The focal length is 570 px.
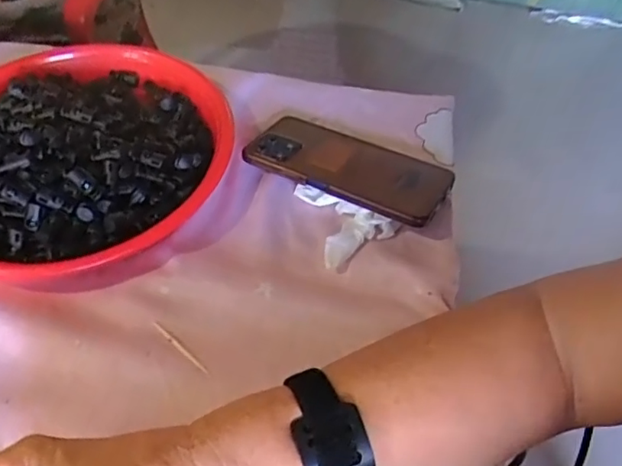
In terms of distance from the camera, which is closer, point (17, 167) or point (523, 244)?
point (17, 167)

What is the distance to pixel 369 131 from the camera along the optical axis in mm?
508

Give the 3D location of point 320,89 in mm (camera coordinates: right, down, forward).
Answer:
(9, -141, 559)

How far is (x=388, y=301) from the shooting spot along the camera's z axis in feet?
1.309

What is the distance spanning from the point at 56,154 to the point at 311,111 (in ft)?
0.736

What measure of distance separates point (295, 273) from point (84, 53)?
301mm

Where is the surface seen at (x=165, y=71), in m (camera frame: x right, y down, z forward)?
(-0.134, -0.149, 0.523)

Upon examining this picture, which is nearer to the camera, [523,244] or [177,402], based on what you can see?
[177,402]

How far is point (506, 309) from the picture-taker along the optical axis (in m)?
0.329

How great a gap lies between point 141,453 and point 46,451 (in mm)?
45

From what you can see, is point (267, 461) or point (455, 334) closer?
point (267, 461)

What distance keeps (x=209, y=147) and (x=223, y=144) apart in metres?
0.012

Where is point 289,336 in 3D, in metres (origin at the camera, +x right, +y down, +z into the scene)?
(-0.015, 0.069, 0.379)

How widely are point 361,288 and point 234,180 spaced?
5.62 inches

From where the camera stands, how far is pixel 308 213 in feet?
1.485

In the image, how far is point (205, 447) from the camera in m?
0.271

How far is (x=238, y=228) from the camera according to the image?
17.37 inches

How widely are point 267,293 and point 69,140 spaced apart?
0.659 feet

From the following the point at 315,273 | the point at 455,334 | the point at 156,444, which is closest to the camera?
the point at 156,444

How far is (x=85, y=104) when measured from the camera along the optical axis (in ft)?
1.527

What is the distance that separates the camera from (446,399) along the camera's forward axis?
0.298 meters

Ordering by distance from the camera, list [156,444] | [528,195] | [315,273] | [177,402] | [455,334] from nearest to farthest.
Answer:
[156,444], [455,334], [177,402], [315,273], [528,195]

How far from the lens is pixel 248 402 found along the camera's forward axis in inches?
11.58
